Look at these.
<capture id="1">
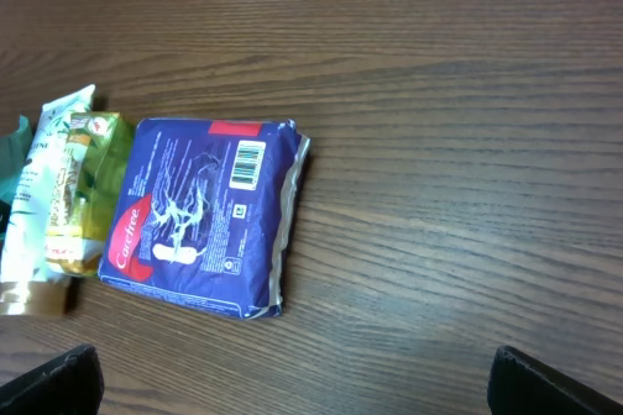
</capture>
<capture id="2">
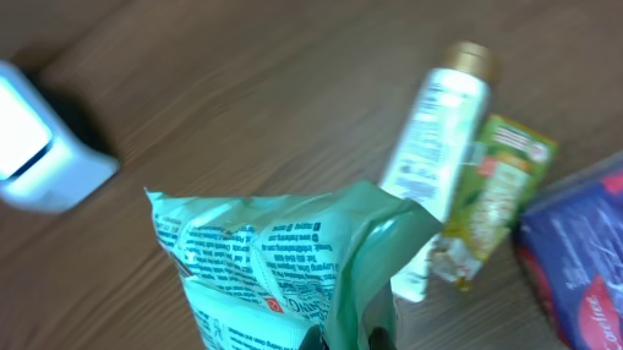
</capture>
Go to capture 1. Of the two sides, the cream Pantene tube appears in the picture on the left.
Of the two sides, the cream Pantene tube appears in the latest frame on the right.
